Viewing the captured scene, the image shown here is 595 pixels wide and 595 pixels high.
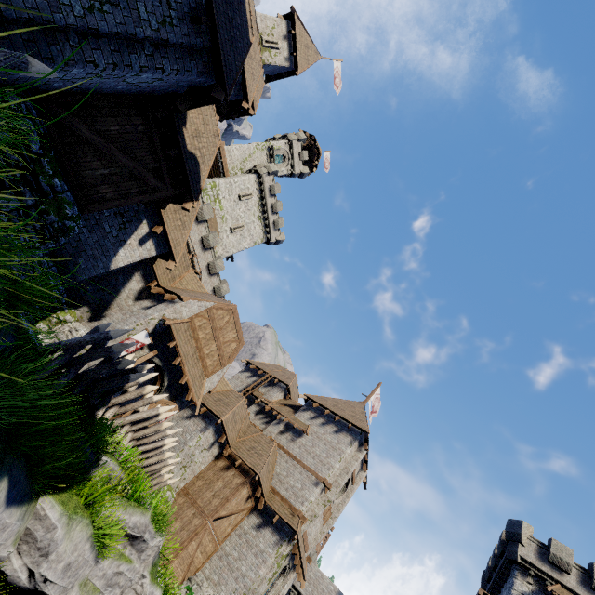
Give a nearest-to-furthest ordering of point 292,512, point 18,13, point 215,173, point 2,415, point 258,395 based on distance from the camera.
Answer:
point 2,415
point 18,13
point 292,512
point 258,395
point 215,173

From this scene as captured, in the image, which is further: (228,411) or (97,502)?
(228,411)

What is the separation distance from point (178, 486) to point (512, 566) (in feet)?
88.4

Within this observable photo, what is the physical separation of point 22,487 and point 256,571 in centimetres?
1865

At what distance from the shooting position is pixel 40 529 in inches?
211

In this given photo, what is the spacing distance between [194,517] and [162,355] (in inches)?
399

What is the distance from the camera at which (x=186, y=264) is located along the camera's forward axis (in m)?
20.0

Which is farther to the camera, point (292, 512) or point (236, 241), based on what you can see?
point (236, 241)

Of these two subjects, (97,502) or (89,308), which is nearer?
(97,502)

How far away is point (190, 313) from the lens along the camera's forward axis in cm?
1628

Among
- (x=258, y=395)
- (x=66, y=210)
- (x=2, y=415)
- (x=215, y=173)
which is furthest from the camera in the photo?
(x=215, y=173)

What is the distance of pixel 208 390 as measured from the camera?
18.7 meters

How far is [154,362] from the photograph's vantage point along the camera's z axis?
15500mm

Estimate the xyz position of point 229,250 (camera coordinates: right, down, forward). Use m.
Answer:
(-9.52, -6.54, 41.47)

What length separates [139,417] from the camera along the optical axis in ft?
31.1

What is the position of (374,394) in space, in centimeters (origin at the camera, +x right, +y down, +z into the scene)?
(857, 1086, 3325)

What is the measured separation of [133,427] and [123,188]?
307 inches

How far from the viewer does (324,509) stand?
2161 centimetres

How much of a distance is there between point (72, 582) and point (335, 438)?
21239mm

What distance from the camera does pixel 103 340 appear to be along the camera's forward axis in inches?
280

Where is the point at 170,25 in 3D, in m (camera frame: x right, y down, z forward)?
(-2.92, -6.25, 6.84)

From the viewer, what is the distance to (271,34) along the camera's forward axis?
22.3m

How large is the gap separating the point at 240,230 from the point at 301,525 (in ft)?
112
